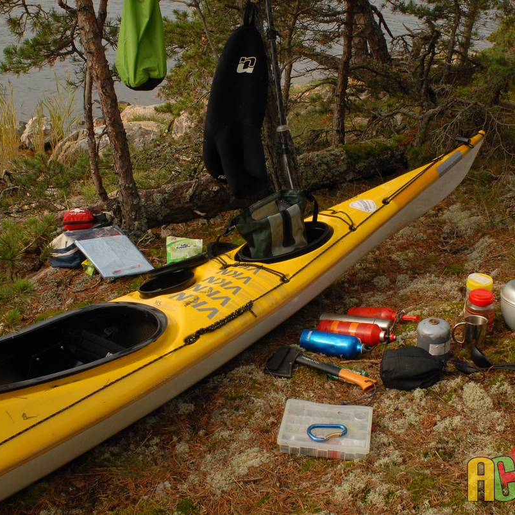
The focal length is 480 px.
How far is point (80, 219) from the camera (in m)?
4.004
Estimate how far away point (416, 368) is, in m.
2.443
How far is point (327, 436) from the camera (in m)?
2.227
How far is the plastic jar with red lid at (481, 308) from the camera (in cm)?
262.5
